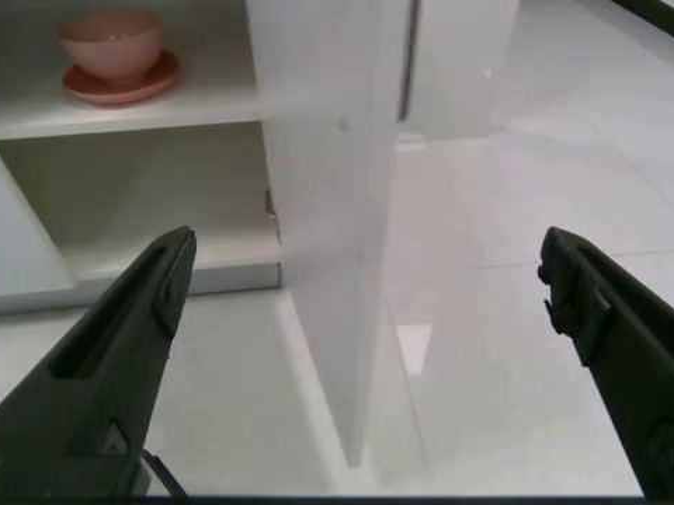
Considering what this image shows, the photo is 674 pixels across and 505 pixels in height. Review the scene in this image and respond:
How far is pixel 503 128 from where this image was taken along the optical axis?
51.20 inches

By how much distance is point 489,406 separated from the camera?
2.448ft

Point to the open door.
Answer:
(364, 209)

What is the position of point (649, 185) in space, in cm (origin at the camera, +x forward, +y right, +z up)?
(114.4, 79.8, 17.1)

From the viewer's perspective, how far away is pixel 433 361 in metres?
0.801

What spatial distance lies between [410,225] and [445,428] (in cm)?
46.4

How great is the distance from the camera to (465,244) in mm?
991

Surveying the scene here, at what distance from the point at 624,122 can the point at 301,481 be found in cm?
134.1

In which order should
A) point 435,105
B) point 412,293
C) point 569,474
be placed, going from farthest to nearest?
point 435,105, point 412,293, point 569,474

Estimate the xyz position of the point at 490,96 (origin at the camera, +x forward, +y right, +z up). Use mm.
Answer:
(1265, 430, 439)

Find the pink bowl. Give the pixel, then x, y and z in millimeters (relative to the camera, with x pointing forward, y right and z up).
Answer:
(113, 42), at (615, -305, 286)

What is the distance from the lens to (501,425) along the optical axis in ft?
2.380

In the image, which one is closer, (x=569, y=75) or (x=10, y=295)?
(x=10, y=295)

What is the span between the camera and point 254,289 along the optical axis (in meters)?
0.897

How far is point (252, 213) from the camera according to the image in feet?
2.801

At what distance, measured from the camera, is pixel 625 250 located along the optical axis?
100.0 centimetres

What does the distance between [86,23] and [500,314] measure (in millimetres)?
848

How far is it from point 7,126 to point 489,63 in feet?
3.604

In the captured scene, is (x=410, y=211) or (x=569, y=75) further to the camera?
(x=569, y=75)
